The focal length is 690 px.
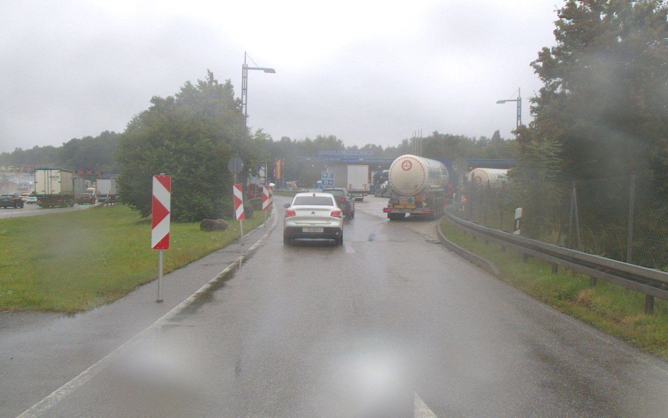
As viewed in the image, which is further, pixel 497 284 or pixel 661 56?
pixel 661 56

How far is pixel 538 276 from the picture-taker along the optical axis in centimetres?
1266

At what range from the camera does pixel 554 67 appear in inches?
1023

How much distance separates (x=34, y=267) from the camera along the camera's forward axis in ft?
42.2

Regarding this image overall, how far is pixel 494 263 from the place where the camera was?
580 inches

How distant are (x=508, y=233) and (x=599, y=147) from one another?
9.81 meters

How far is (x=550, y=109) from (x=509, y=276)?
472 inches

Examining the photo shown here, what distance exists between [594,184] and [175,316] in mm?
20030

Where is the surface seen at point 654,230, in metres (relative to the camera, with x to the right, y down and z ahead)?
(11.50, 0.76, 24.14)

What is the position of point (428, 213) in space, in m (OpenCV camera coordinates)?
(4.87, 0.20, 34.94)

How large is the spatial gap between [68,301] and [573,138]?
2002 cm

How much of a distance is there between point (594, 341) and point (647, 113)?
1689 cm

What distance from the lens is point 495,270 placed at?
1436cm

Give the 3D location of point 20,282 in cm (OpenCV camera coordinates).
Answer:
(-482, 107, 1080)

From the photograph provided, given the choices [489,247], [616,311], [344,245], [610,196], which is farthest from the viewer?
[610,196]

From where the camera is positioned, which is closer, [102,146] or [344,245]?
[102,146]

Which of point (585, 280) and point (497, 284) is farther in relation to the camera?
point (497, 284)

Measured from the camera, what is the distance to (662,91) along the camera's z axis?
2246cm

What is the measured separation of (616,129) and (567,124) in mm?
1627

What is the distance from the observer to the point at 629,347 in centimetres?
727

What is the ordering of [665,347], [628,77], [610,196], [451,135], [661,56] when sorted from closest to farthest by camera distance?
[665,347]
[661,56]
[610,196]
[628,77]
[451,135]

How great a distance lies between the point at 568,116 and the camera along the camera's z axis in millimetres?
23306

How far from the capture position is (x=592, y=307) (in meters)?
9.70
